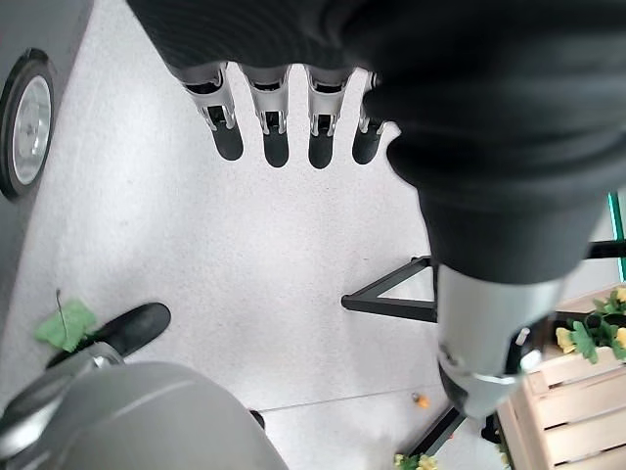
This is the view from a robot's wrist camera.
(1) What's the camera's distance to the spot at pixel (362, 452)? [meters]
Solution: That's 0.703m.
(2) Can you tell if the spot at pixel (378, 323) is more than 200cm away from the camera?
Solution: No
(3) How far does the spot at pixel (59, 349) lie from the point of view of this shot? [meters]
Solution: I'd say 0.455m.
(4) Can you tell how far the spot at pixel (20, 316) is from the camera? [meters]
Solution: Depth: 0.446m.
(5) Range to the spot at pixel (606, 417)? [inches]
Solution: Around 18.6in.
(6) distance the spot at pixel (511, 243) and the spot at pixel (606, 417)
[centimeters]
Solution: I'd say 63.5cm.
